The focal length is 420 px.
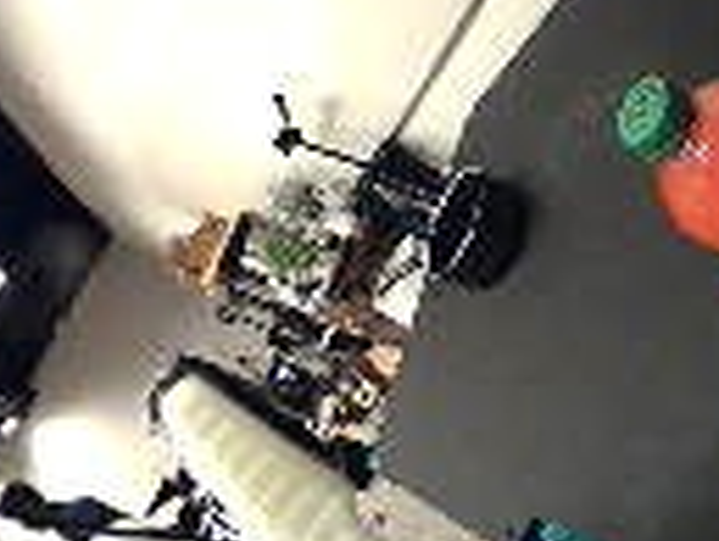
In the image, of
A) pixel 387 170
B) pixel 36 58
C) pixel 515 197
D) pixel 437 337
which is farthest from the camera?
pixel 36 58

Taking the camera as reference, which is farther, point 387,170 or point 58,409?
point 58,409

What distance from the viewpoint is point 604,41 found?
55.0 cm

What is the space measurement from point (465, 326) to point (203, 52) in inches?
47.37

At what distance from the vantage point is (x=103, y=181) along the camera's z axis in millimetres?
3540

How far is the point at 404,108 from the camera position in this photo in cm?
125.5

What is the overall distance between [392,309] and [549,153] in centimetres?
92.2

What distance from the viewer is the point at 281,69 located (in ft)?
4.06

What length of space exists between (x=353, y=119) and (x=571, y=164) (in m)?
0.94

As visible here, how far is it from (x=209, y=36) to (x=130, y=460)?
649.5cm

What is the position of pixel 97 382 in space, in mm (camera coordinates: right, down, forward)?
(-3799, 1980, 5928)

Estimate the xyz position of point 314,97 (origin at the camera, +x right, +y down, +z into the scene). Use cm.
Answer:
(-13.7, -56.7, 133.6)

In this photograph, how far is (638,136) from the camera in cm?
15.2

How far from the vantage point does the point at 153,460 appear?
5.84 metres

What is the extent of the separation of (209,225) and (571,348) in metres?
2.75

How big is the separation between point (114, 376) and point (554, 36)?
697.7cm

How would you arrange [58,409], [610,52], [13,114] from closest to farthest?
[610,52] < [13,114] < [58,409]

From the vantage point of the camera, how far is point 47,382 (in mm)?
5726

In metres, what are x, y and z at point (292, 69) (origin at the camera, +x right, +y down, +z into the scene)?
(-0.197, -0.622, 1.222)

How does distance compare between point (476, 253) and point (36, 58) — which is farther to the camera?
point (36, 58)

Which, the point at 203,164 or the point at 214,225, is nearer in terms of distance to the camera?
the point at 203,164

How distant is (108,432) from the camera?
19.006 ft

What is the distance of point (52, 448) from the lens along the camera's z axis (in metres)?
5.50
